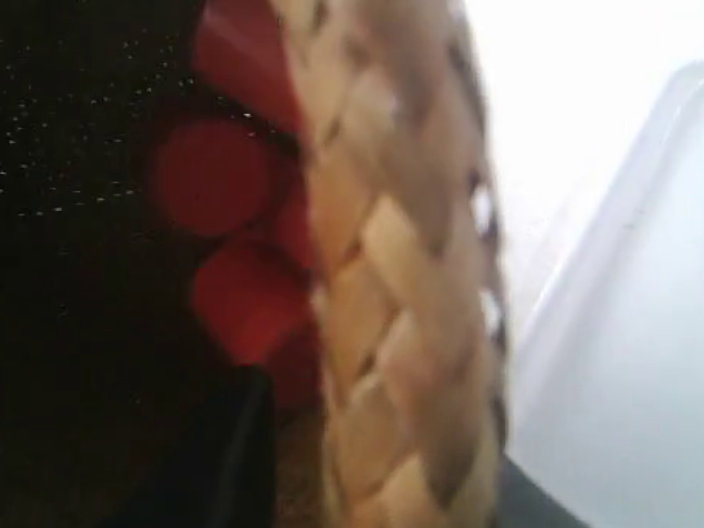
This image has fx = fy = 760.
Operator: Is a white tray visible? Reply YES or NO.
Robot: YES
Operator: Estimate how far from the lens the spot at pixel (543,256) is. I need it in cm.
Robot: 39.8
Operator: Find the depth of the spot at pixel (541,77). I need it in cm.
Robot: 44.5
